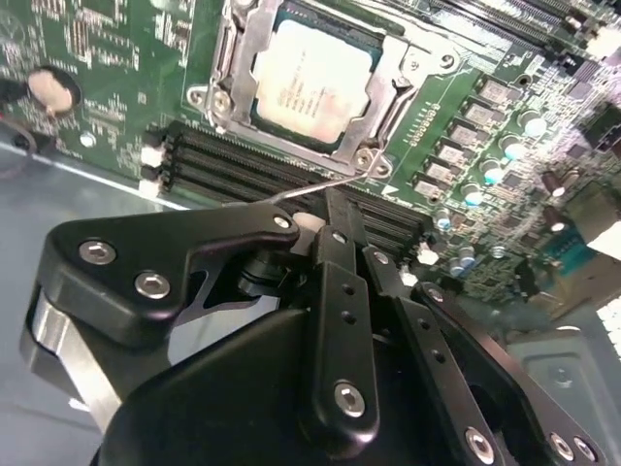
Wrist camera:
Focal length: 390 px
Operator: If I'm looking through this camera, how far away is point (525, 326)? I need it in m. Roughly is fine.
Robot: 0.22 m
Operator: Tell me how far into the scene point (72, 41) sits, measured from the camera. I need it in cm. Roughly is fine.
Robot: 17 cm
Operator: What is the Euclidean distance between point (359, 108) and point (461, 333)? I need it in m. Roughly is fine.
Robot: 0.10 m
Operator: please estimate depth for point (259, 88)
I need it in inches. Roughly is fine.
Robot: 6 in
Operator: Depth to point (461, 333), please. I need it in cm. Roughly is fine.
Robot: 10 cm
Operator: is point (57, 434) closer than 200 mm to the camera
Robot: yep
